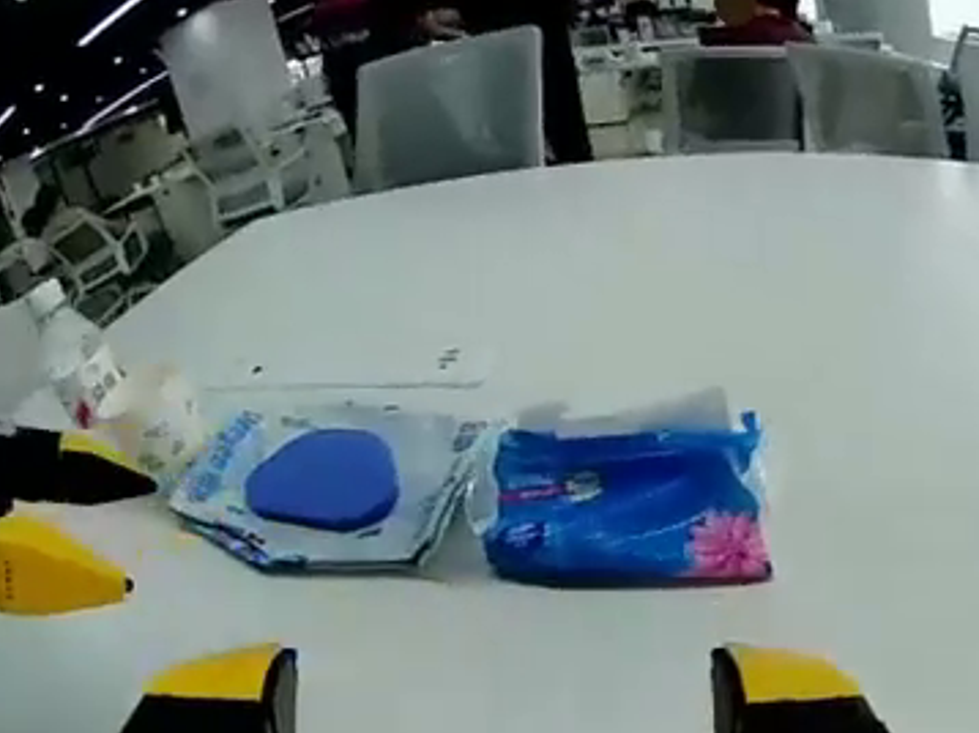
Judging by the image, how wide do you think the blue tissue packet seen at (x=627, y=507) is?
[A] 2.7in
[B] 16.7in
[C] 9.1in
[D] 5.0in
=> A
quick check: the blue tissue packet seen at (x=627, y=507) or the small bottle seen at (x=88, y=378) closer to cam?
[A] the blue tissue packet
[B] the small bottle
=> A
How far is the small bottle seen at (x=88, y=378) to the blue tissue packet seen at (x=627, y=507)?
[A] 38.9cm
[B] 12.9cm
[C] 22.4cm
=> A
